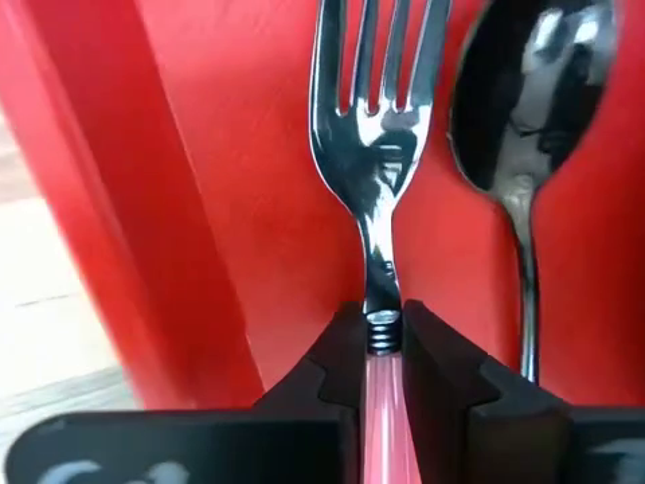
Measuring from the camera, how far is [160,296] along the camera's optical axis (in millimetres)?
84

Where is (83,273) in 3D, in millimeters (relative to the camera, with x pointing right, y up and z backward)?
(-42, -6, -78)

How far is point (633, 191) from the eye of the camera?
112 millimetres

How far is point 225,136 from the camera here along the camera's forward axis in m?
0.09

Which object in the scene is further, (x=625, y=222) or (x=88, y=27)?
(x=625, y=222)

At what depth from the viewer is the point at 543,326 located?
0.12 m

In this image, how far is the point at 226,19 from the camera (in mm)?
86

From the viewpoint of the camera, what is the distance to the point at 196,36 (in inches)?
3.38

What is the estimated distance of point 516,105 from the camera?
8.8 cm

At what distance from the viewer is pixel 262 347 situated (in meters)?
0.11

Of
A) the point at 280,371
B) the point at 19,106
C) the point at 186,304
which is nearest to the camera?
the point at 19,106

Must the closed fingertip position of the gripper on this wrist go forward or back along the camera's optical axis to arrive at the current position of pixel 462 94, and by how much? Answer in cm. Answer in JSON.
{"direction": "back", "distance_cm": 2.0}

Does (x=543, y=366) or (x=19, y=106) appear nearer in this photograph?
(x=19, y=106)

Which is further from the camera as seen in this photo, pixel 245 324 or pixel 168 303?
pixel 245 324

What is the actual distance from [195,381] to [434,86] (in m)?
0.08

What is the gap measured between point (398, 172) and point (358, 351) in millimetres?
39

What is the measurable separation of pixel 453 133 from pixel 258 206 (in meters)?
0.05

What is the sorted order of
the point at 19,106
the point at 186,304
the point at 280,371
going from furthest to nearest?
1. the point at 280,371
2. the point at 186,304
3. the point at 19,106

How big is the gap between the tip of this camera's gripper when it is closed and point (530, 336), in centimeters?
4.3

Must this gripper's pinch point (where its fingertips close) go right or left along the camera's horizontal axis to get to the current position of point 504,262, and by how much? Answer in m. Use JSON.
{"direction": "right", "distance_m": 0.033}

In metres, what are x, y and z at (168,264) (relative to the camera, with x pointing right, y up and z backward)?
(-0.030, -0.004, -0.086)

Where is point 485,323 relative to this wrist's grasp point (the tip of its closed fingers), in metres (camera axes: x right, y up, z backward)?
(0.030, -0.002, -0.009)

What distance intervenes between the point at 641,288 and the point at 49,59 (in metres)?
0.15

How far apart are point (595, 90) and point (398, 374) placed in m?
0.08

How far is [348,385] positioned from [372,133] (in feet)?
0.17

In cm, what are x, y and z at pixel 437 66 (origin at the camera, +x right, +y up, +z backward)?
(2.3, 3.5, -8.7)

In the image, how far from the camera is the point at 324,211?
0.329 ft
